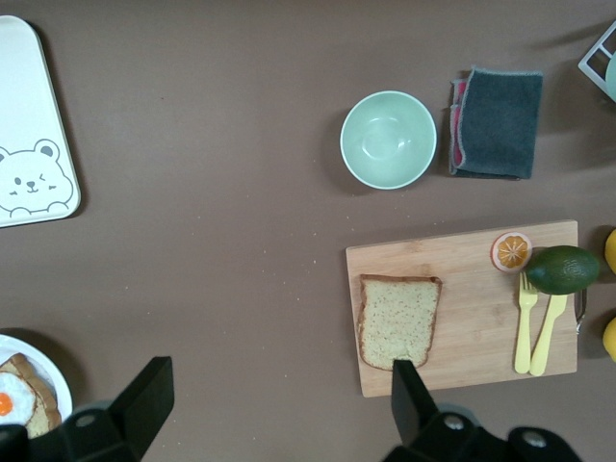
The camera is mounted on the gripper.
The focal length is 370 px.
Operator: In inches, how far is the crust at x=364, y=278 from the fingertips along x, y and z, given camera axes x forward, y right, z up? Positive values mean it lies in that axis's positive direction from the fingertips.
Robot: 14.2, 3.4, -0.2
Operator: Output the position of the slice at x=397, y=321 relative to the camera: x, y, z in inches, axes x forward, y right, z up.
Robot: 21.0, 4.9, -5.0
